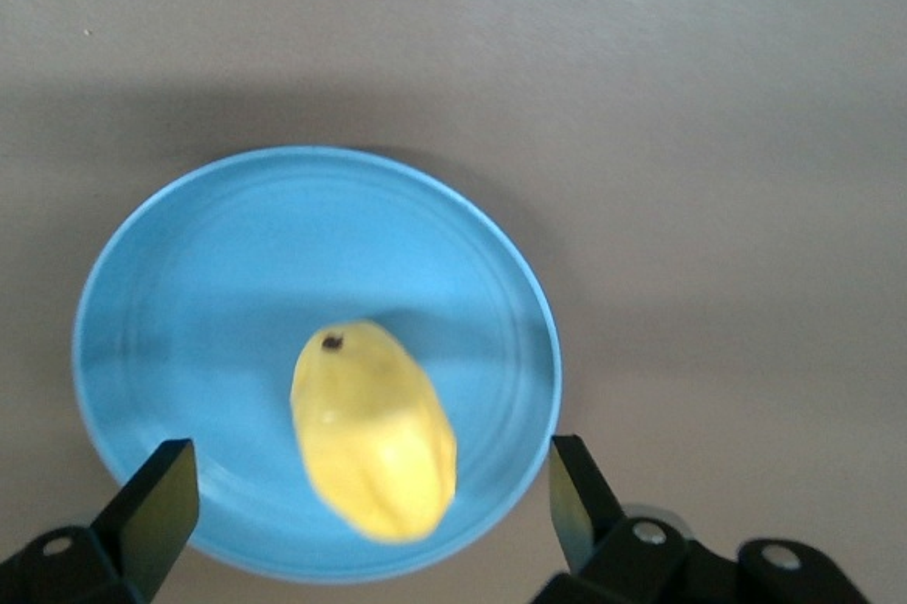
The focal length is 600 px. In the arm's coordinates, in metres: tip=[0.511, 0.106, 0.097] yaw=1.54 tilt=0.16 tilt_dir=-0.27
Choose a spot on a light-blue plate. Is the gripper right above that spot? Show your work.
Light-blue plate: pixel (177, 323)
Going straight down, the gripper lands at: (389, 349)
Gap right in the picture ≈ -0.093 m
Gap up in the picture ≈ -0.003 m
Picture right, in the arm's axes = (cos(yaw), sin(yaw)) = (cos(1.54), sin(1.54)) = (0.031, 1.000)
Picture up, in the arm's axes = (-sin(yaw), cos(yaw)) = (-1.000, 0.031)
Move = gap right × picture right + gap up × picture up = -0.093 × (0.031, 1.000) + (-0.003) × (-1.000, 0.031) = (0.000, -0.093) m
Target = tip + move = (0.511, 0.106) + (0.000, -0.093) = (0.511, 0.013) m
Length of the move = √(0.000² + (-0.093)²) = 0.093 m
Lined up (within 0.02 m)? 0.093 ≥ 0.02, so no
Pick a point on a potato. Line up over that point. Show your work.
Potato: pixel (373, 427)
Going straight down, the gripper lands at: (389, 349)
Gap right in the picture ≈ -0.005 m
Gap up in the picture ≈ -0.021 m
Picture right, in the arm's axes = (cos(yaw), sin(yaw)) = (cos(1.54), sin(1.54)) = (0.031, 1.000)
Picture up, in the arm's axes = (-sin(yaw), cos(yaw)) = (-1.000, 0.031)
Move = gap right × picture right + gap up × picture up = -0.005 × (0.031, 1.000) + (-0.021) × (-1.000, 0.031) = (0.021, -0.006) m
Target = tip + move = (0.511, 0.106) + (0.021, -0.006) = (0.532, 0.100) m
Length of the move = √(0.021² + (-0.006)²) = 0.022 m
Lined up before the move (within 0.02 m)? 0.022 ≥ 0.02, so no
